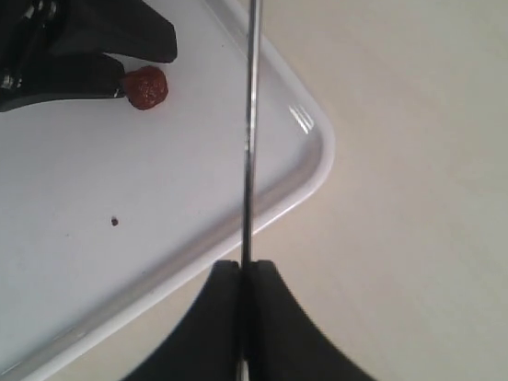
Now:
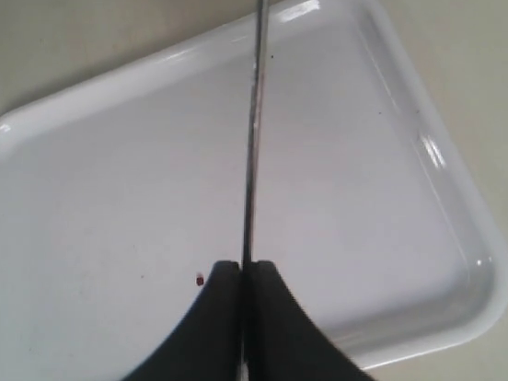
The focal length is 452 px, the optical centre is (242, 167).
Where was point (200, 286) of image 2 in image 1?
[115, 225]
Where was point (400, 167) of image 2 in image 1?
[246, 82]
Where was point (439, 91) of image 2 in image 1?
[263, 15]
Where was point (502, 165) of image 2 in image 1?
[317, 59]
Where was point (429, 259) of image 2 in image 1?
[279, 145]
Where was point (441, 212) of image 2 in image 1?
[281, 107]
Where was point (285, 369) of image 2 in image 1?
on the gripper
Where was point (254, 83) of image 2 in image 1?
hidden
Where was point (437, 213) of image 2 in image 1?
[278, 109]
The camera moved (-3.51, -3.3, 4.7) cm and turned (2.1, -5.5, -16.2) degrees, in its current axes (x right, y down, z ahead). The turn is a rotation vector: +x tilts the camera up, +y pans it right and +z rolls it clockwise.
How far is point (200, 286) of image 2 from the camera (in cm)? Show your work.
In image 1: (115, 225)
Lens distortion: small
Without the rotation = (115, 225) rotated by (-2.1, 5.5, 16.2) degrees = (147, 209)
Disparity in y = 209 - 286 = -77 px
Pixels from centre = 209 - 167 = 42 px
Depth = (focal length * move down - pixels from centre * move ahead) / disparity = (452 * (-3.3) - 42 * 4.7) / (-77) = (-1491.6 - 197.4) / (-77) = -1689 / (-77) = 21.9 cm
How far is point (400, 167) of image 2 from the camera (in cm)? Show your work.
In image 1: (246, 82)
Lens distortion: small
Without the rotation = (246, 82) rotated by (-2.1, 5.5, 16.2) degrees = (310, 109)
Disparity in x = 310 - 400 = -90 px
Pixels from centre = 310 - 242 = 68 px
Depth = (focal length * move right - pixels from centre * move ahead) / disparity = (452 * (-3.51) - 68 * 4.7) / (-90) = (-1586.52 - 319.6) / (-90) = -1906.12 / (-90) = 21.2 cm
